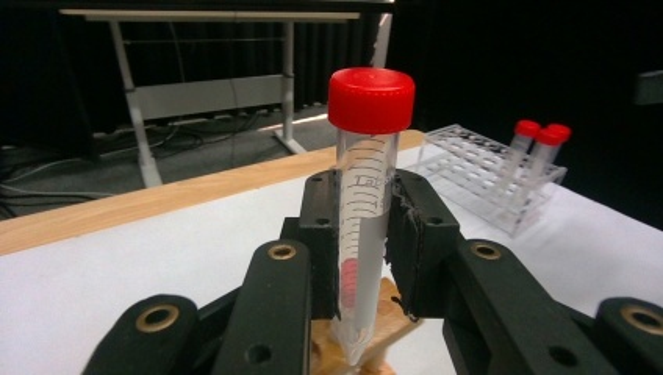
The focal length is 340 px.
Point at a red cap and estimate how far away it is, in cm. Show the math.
Location: (371, 91)
Edge pixels: (329, 100), (413, 100)
Apparent size = 413 − 329 = 84 px
Real size ≈ 1.8 cm
Depth = focal length × real size / apparent size = 340 × 1.8 / 84 = 7.3 cm
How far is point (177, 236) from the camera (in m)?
0.359
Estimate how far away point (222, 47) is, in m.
1.921
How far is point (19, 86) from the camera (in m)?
1.365
